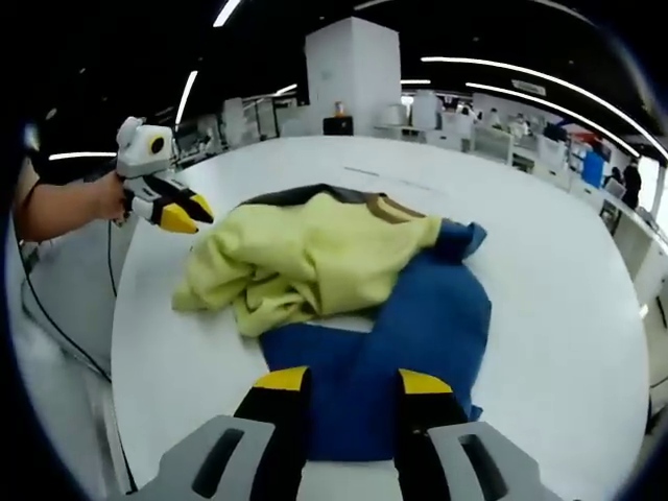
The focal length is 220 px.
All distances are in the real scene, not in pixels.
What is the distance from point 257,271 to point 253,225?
39 millimetres

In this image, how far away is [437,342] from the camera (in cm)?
12.9

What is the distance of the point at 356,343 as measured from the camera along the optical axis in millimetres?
141

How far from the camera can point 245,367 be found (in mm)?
131

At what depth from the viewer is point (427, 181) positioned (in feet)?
1.382

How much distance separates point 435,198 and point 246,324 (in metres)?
0.343

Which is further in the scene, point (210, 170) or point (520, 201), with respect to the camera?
point (210, 170)

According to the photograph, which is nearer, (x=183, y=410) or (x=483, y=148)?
(x=183, y=410)

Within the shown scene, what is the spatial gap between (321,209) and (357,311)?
16.6 cm

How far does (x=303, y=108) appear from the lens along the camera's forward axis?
310.3 centimetres

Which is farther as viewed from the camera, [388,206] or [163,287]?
[388,206]

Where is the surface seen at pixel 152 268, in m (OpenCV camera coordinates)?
(-0.291, 0.004, 0.245)

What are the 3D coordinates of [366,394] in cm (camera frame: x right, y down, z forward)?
(1.3, 7.2, 11.0)

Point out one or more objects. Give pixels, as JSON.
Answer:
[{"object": "round white bench", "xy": [543, 271]}]

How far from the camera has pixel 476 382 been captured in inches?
4.53

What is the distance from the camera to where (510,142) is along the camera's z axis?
1319 mm

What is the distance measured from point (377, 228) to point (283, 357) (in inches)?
7.00

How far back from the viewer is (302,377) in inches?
3.81
